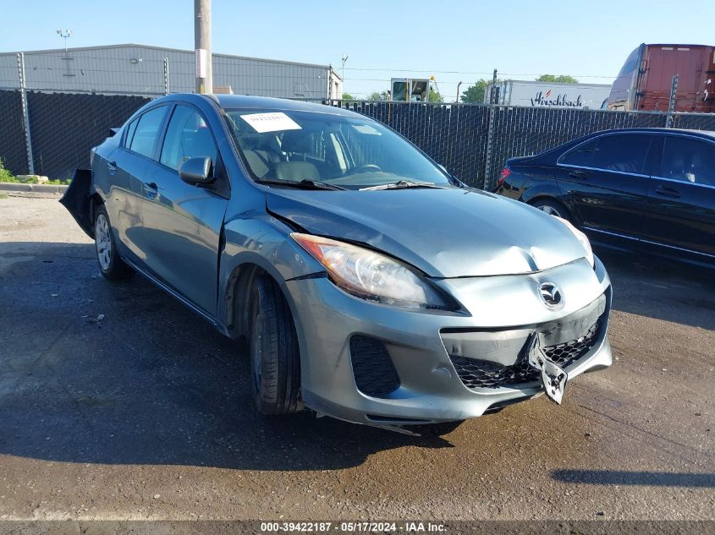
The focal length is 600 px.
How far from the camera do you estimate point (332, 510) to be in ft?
8.05

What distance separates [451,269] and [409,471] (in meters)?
0.96

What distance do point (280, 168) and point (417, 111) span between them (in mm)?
9183

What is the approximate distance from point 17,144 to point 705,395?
1322 cm

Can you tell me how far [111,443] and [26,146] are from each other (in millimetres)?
11621

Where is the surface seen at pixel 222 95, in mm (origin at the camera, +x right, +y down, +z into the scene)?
(-953, -1217, 4250)

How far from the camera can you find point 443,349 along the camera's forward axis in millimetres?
2453

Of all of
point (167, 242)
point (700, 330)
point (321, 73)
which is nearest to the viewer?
point (167, 242)

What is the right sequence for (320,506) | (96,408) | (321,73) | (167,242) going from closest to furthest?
(320,506)
(96,408)
(167,242)
(321,73)

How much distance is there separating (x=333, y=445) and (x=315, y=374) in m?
0.53

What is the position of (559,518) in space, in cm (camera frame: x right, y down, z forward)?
(82, 102, 245)

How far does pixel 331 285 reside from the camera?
2.54 metres

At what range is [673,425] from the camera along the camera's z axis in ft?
10.6

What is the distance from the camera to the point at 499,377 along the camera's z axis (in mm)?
2615

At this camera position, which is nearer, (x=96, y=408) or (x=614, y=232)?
(x=96, y=408)

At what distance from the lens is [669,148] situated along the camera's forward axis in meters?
6.38

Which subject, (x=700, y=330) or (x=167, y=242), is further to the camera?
(x=700, y=330)

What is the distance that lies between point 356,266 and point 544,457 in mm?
1335

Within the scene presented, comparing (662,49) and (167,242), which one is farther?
(662,49)

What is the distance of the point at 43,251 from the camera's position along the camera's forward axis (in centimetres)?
665

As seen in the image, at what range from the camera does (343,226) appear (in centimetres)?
275

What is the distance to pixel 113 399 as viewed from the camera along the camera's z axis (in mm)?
3324

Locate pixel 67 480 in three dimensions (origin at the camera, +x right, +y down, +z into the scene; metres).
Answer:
(-1.26, 0.92, 2.60)
